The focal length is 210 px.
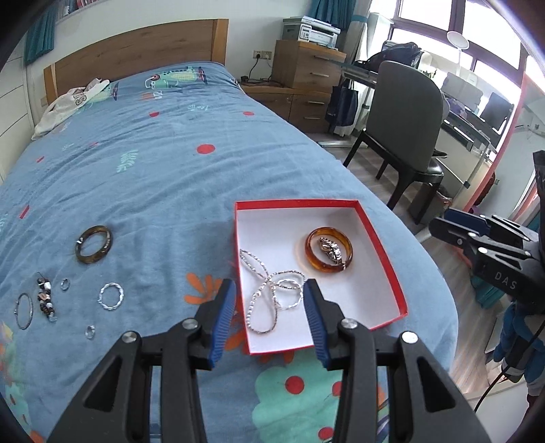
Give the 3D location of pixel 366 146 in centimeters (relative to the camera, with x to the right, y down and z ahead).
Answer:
(94.8, -81.7, 178.6)

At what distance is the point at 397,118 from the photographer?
0.72 m

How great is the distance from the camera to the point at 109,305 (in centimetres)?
20.2

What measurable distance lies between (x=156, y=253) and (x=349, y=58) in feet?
6.60

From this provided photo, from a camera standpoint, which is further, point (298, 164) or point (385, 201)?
point (385, 201)

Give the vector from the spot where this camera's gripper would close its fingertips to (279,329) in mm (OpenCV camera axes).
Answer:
(11, 84, 100)

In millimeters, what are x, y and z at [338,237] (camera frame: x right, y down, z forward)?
(107, 12, 316)

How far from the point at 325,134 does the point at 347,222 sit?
69.97 inches

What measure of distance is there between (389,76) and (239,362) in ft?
3.65

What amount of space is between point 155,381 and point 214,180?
34.4 centimetres

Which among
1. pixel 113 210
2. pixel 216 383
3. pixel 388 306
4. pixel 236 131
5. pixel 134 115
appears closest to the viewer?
pixel 216 383

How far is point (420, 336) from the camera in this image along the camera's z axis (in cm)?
21.7

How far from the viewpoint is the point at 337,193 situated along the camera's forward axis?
39.2 centimetres

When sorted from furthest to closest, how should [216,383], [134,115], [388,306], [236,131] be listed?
[134,115], [236,131], [388,306], [216,383]

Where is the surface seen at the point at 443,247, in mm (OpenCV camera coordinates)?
(1156, 120, 1036)

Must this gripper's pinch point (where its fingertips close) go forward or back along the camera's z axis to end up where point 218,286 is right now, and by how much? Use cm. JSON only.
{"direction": "forward", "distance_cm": 12.0}

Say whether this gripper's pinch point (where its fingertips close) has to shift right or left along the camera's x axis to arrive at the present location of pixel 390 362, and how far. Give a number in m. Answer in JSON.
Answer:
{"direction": "right", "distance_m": 0.050}

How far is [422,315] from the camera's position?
0.24 m

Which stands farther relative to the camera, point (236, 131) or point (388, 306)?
point (236, 131)

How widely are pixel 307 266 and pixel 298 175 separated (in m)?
0.20

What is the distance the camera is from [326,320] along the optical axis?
0.265 feet

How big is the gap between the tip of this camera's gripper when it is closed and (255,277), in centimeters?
14.2

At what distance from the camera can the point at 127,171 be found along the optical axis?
0.37m

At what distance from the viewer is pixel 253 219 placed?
323 millimetres

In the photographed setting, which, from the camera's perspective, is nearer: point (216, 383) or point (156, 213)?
point (216, 383)

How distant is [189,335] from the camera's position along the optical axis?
69mm

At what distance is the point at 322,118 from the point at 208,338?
200.9 cm
